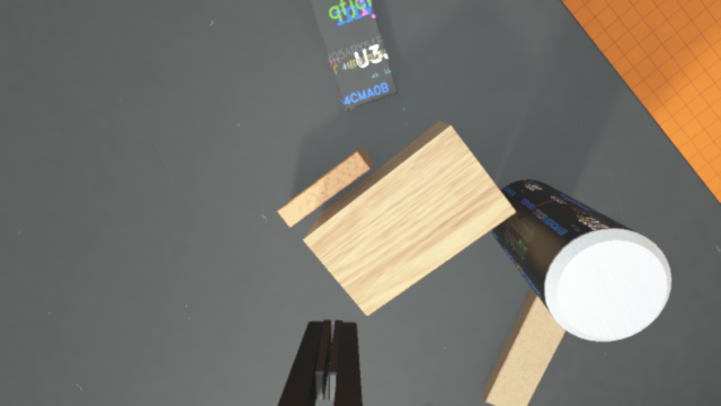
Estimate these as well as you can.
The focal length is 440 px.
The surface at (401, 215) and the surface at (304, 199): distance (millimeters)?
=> 71
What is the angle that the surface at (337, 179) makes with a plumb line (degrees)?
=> 90
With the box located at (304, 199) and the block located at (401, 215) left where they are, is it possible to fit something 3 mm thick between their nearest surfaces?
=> yep
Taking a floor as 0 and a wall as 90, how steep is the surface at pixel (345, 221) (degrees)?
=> 0
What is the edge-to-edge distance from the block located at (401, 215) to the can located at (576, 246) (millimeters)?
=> 3
